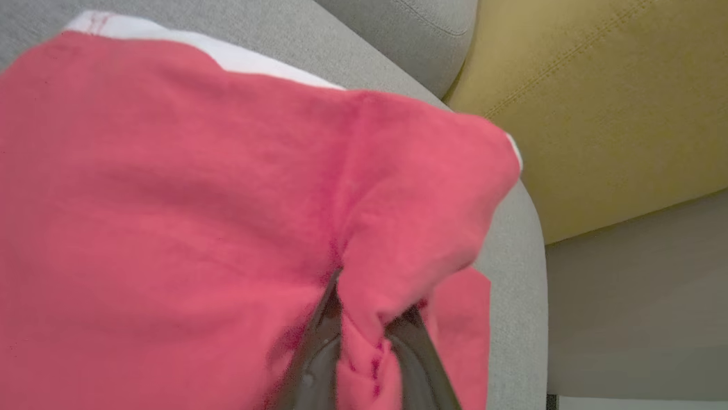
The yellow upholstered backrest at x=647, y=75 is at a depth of 340 millimetres.
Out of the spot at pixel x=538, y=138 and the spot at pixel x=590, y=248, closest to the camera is the spot at pixel x=538, y=138.
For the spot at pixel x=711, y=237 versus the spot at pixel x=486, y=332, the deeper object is the spot at pixel x=711, y=237.
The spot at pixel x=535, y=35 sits 412 millimetres from the camera.
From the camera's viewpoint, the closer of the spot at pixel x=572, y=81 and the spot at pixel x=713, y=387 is the spot at pixel x=572, y=81.
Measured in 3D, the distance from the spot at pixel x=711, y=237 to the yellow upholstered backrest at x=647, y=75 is 252 millimetres.
